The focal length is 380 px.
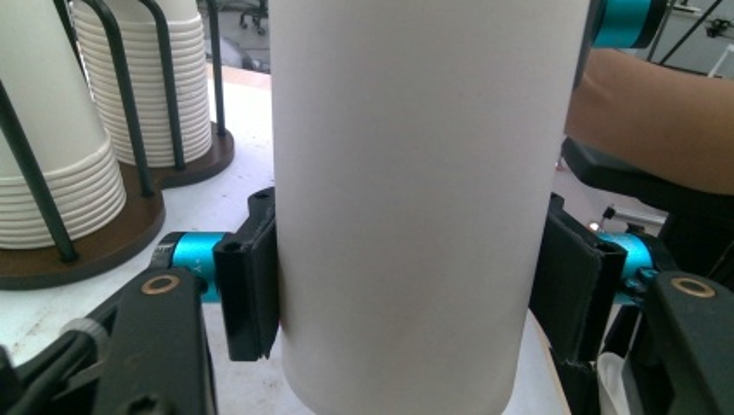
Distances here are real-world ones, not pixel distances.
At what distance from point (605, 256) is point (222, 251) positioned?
7.5 centimetres

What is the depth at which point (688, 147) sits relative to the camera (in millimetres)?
295

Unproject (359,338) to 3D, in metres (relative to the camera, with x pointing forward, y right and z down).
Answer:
(0.074, -0.001, 0.026)

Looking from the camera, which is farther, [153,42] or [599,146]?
[599,146]

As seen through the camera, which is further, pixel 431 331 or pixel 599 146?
pixel 599 146

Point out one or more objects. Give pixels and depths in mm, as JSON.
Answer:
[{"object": "cup", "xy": [416, 199], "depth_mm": 62}]

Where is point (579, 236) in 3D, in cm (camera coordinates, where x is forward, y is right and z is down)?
(7.9, 4.5, 0.6)

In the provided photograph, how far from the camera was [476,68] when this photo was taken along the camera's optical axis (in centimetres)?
5.6

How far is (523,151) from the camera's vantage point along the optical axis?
0.06 meters

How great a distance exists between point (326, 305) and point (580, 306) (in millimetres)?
51

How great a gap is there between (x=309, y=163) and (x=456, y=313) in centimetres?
3.9

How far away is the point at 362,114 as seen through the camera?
0.195ft

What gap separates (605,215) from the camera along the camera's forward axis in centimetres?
169.3

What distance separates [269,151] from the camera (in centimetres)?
35.2

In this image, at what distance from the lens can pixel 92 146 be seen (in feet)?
0.66

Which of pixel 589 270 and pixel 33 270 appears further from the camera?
pixel 33 270

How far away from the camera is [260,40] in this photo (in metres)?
2.92

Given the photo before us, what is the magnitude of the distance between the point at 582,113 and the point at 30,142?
0.36 metres
